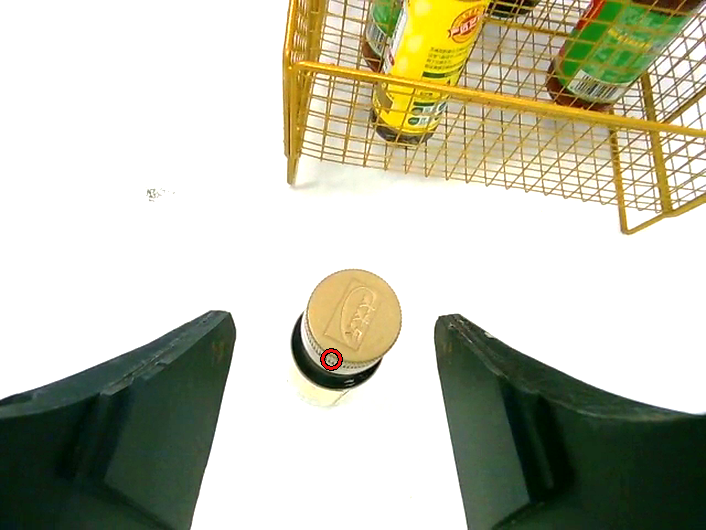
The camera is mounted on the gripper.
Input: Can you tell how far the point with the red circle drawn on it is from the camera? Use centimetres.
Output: about 12.3 centimetres
